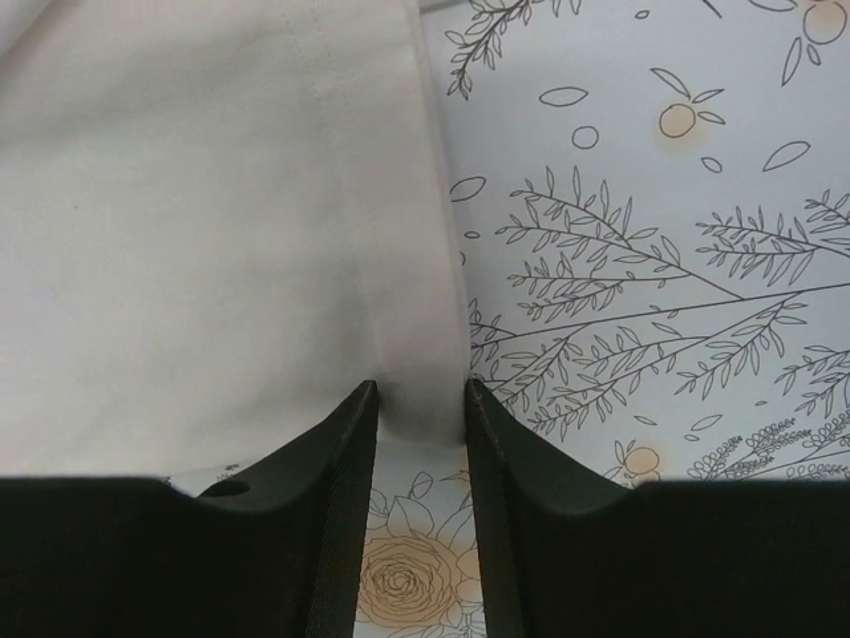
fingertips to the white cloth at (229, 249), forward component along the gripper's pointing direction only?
2.4 centimeters
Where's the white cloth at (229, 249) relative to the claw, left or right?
left
